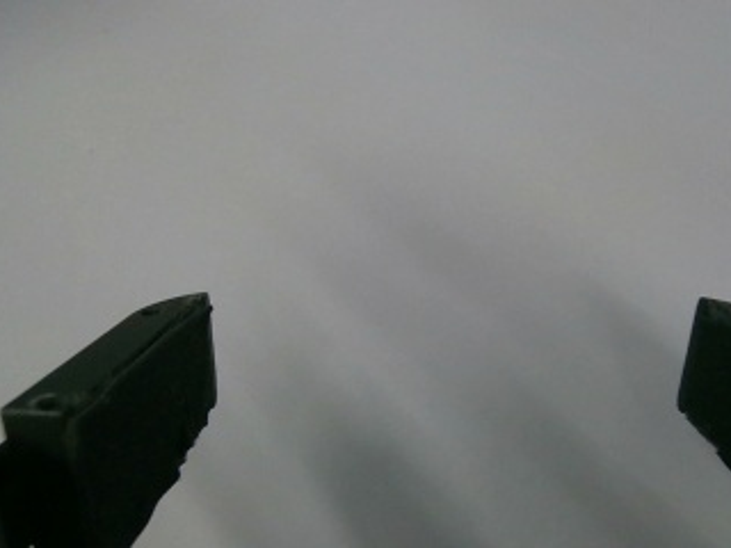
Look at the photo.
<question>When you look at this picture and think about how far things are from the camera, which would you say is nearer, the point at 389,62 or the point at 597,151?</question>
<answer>point at 597,151</answer>
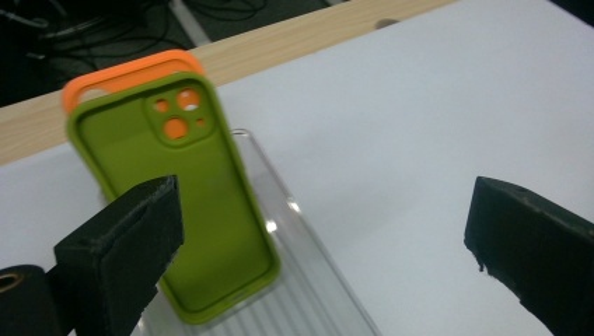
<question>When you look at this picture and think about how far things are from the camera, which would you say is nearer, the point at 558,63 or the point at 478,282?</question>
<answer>point at 478,282</answer>
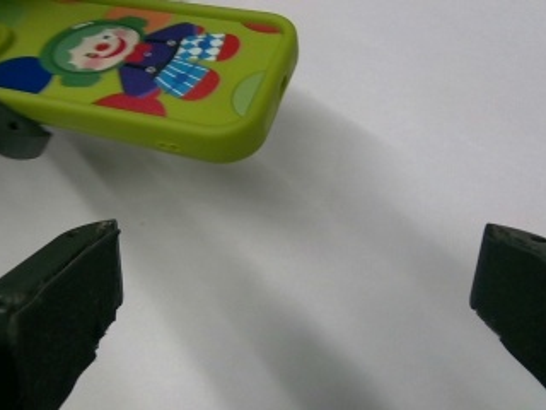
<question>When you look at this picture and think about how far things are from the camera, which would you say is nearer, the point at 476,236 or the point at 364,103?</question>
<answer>point at 476,236</answer>
